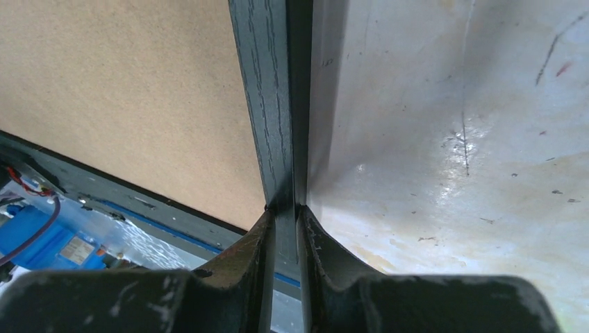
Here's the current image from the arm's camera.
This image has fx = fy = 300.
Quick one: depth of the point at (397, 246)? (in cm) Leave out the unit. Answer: 15
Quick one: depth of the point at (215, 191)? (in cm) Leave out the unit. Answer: 20
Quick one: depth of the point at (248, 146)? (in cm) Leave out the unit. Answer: 14
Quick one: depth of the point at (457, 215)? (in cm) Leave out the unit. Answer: 11
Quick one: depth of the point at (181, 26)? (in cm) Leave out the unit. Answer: 10
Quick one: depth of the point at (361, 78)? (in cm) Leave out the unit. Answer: 8
